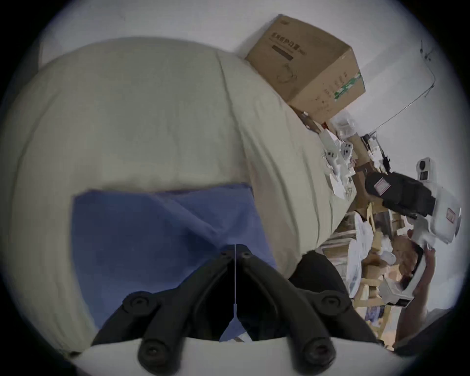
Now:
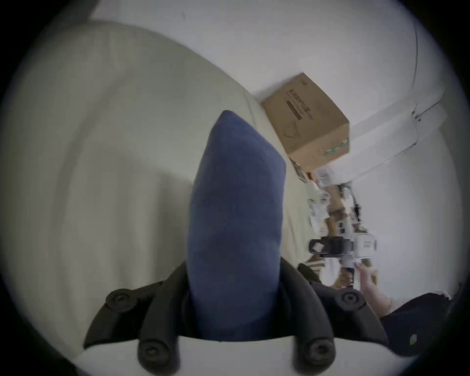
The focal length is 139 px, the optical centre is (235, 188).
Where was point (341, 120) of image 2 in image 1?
[340, 47]
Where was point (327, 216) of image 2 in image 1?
[353, 172]
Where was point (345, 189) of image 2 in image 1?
[371, 139]
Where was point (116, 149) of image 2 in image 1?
out of view
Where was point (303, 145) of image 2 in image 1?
[303, 86]
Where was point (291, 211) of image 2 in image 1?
[292, 171]
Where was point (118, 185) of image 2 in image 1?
out of view
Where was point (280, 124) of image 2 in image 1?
[271, 71]
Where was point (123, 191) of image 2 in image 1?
out of view
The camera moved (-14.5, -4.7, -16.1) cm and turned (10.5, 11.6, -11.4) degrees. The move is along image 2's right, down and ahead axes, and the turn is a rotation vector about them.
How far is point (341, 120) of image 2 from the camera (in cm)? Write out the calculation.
Match in image 1: (340, 47)
Lens distortion: too large to triangulate
Estimated depth ≈ 63.9 cm
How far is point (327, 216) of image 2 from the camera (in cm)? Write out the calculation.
Match in image 1: (353, 172)
Lens distortion: too large to triangulate
Estimated depth ≈ 94.9 cm
